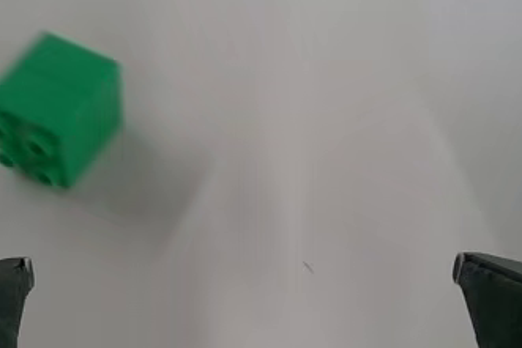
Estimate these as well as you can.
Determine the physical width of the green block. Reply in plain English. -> About 41mm.
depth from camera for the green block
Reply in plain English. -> Looks like 194mm.
